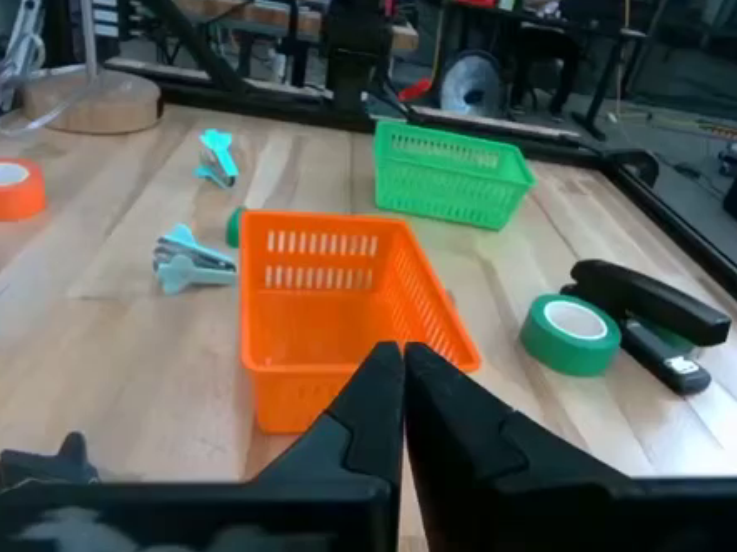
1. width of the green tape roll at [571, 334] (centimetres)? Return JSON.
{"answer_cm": 5.8}
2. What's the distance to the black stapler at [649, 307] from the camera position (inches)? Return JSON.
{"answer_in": 14.8}
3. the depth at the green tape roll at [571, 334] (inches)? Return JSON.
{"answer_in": 13.7}
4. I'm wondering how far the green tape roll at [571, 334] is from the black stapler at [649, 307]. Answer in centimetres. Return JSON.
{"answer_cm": 7.3}
